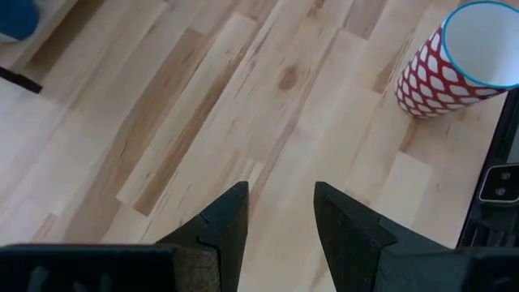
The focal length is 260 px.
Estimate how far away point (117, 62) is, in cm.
33.5
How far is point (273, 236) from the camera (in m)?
0.287
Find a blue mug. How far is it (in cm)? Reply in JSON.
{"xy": [19, 21], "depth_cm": 27.4}
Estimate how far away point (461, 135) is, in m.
0.312
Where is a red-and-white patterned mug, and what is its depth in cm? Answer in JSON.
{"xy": [462, 68], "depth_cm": 22.5}
